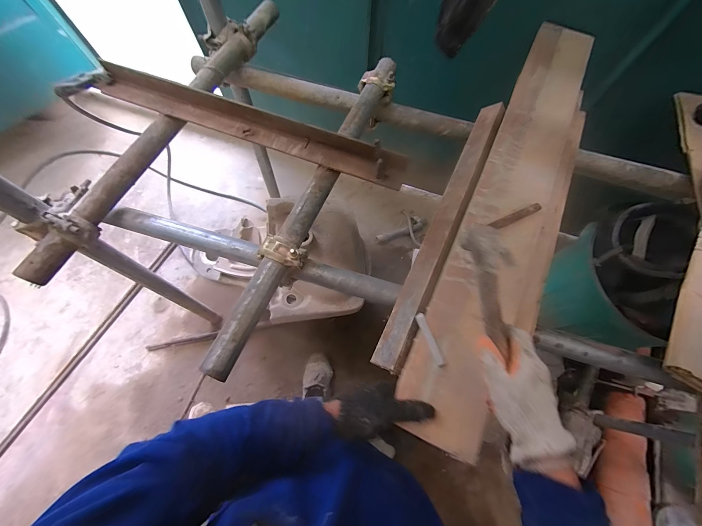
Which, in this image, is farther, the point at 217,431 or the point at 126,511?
the point at 217,431

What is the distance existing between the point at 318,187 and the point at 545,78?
631 mm

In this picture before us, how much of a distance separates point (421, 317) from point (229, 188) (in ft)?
4.868

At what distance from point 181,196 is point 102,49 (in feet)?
3.428

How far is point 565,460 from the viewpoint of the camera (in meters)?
0.316

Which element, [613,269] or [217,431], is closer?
[217,431]

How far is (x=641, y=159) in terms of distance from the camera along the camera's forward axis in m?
0.922

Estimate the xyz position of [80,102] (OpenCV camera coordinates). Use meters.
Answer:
(-1.576, -0.939, 1.756)

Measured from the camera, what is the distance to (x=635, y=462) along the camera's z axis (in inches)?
44.89

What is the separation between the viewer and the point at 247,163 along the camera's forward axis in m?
1.659

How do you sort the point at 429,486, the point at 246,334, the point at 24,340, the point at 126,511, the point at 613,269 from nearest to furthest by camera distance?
the point at 126,511
the point at 246,334
the point at 613,269
the point at 429,486
the point at 24,340

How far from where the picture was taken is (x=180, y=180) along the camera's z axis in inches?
60.21

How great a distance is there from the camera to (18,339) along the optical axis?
130.9cm

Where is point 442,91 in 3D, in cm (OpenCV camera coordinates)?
(36.9, -69.3, 121.4)

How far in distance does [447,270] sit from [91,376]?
1521mm

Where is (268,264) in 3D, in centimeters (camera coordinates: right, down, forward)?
(-14.4, 0.3, 52.6)

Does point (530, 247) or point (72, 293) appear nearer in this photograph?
point (530, 247)

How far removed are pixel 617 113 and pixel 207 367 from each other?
1.256 meters

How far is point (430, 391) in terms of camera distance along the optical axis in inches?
18.39

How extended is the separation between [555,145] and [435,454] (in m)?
1.154

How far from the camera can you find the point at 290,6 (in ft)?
2.905

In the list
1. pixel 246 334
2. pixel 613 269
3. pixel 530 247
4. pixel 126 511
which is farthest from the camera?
pixel 613 269

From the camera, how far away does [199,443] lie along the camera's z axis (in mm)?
317
